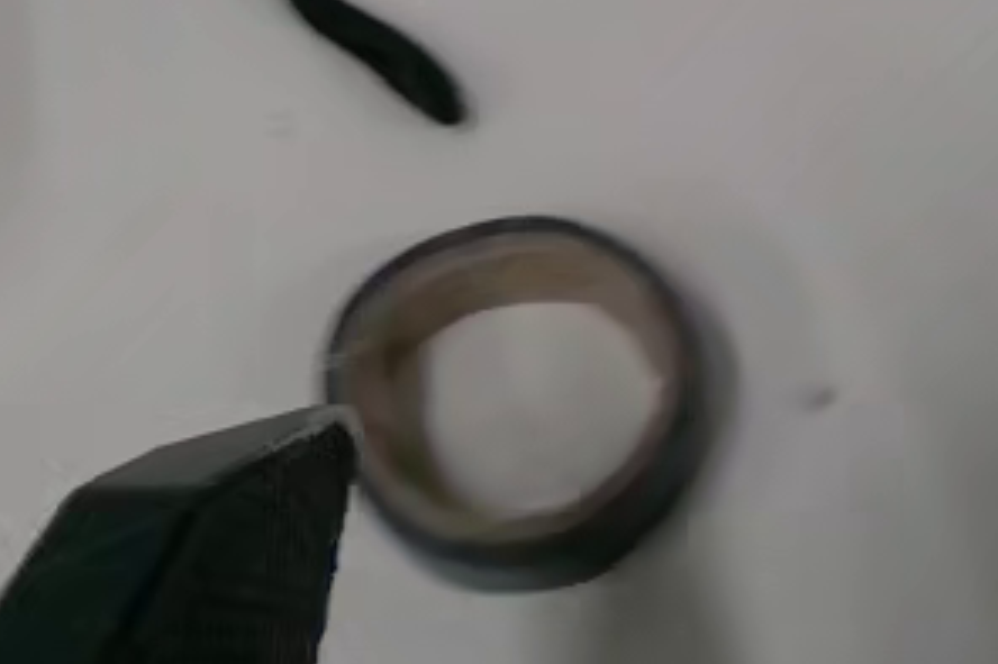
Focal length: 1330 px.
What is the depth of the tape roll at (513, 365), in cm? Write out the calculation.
Real size ≈ 4.4 cm
Endpoints: (462, 231), (595, 577)
Size in pixels = sqrt((595 - 462)^2 + (577 - 231)^2) = 371 px
Distance from the camera = focal length * real size / size in pixels = 1330 * 4.4 / 371 = 15.8 cm
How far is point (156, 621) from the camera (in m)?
0.066
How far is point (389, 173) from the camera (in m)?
0.168
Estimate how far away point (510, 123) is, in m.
0.170
